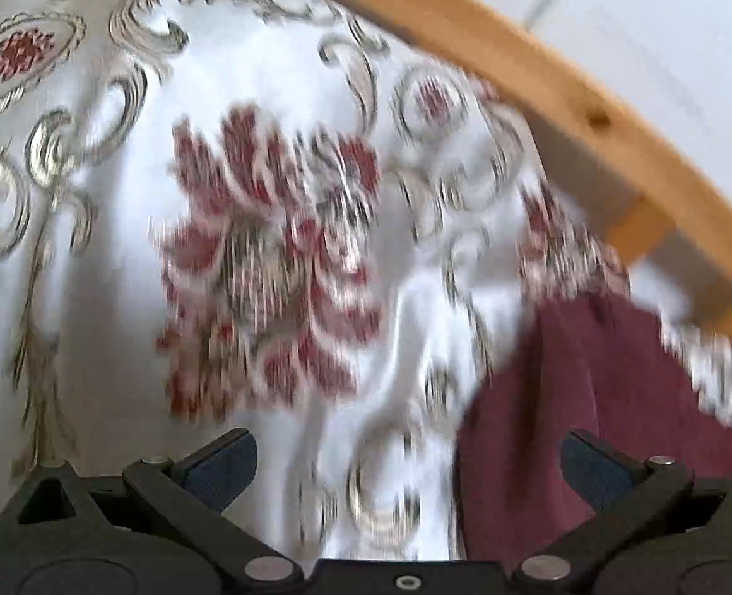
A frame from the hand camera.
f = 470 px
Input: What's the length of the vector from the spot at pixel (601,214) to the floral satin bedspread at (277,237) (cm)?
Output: 32.8
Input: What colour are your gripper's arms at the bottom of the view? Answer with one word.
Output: Black
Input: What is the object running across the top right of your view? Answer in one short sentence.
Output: It is a curved wooden rail.
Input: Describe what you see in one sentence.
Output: My gripper is above a shiny, pale fabric with a floral and scroll pattern, with a plain dark red cloth lying on it and a curved wooden rail beyond.
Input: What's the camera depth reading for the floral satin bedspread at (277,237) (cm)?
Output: 24.2
